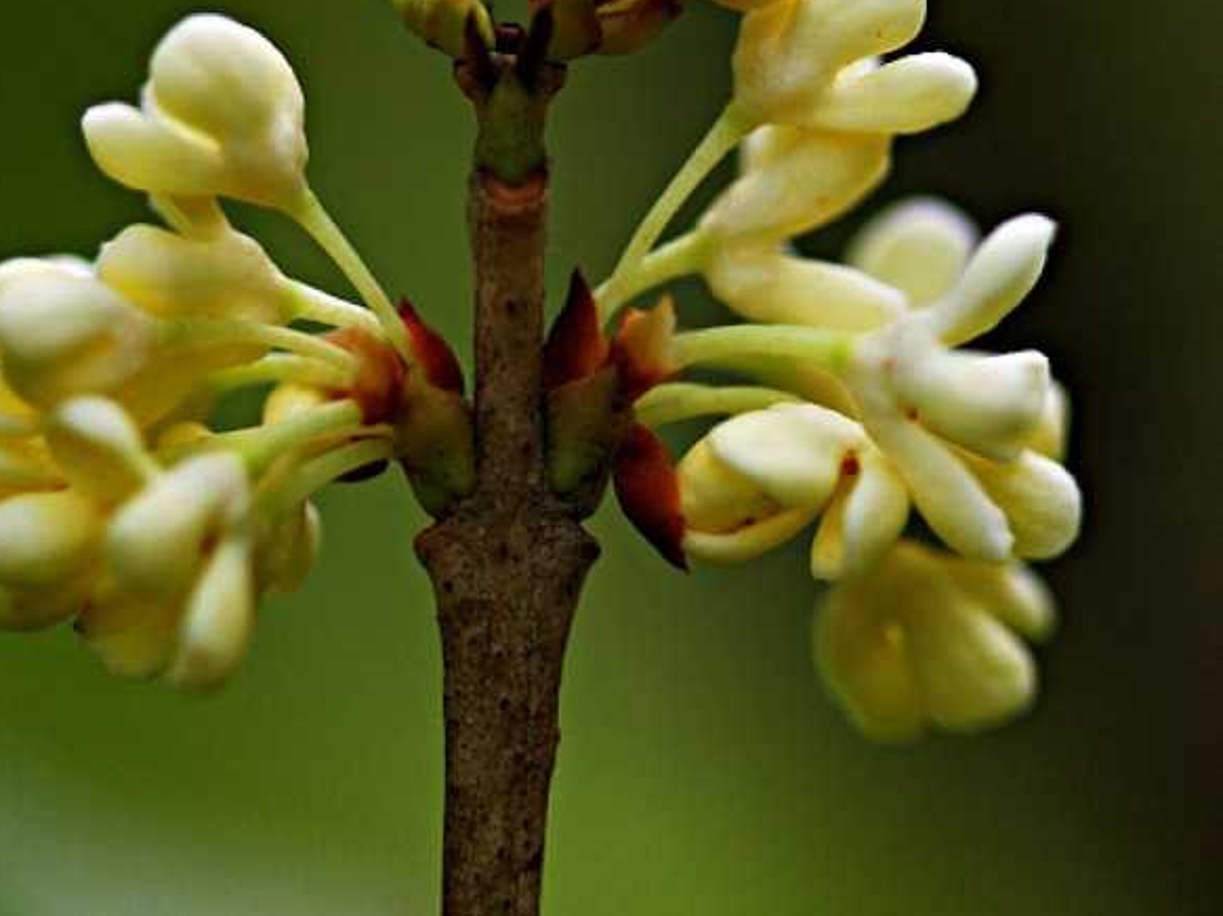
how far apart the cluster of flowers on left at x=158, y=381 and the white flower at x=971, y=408 0.020 meters.
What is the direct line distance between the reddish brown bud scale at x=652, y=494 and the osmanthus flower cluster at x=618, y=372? 0.003 meters.
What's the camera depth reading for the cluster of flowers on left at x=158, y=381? 0.076 meters.
